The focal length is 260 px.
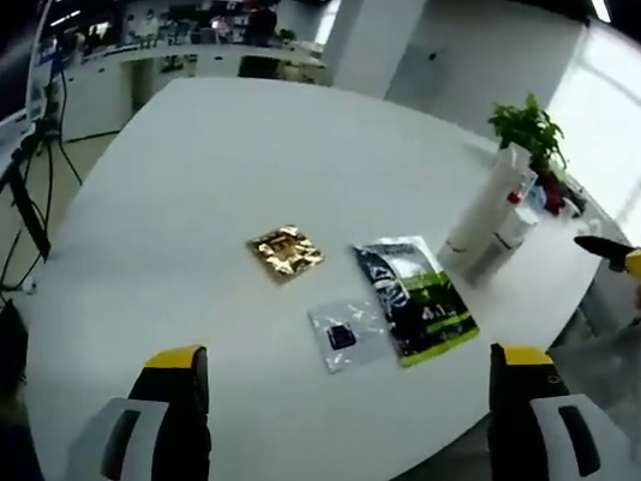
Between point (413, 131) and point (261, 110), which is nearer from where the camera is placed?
point (261, 110)

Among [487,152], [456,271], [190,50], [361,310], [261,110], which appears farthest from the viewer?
[190,50]

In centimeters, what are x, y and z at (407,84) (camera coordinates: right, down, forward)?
(112.3, -209.8, 279.6)

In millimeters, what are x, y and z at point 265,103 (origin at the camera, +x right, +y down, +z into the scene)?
(-159, -381, 628)

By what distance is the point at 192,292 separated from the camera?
0.690ft

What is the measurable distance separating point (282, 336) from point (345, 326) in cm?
5.8

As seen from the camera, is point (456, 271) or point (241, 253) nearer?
point (241, 253)

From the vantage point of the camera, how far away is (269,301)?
0.738ft

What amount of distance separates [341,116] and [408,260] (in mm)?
543

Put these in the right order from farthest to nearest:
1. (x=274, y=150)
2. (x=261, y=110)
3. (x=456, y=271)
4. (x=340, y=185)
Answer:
(x=261, y=110)
(x=274, y=150)
(x=340, y=185)
(x=456, y=271)

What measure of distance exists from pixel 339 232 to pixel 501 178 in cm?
20.3

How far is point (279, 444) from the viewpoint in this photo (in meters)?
0.138

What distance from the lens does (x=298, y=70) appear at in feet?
9.129

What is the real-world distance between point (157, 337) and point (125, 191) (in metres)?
0.225

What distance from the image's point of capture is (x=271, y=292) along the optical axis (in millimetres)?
233

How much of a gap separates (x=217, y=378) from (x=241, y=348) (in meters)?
0.034

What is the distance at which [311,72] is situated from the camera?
2.688 m

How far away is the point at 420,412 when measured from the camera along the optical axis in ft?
0.566

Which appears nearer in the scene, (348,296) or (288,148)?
(348,296)

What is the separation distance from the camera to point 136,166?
314mm

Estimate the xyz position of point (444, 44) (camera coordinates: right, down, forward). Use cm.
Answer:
(144.7, -239.9, 212.7)

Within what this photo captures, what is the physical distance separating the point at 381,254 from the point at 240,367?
20.1cm

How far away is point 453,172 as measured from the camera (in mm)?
604
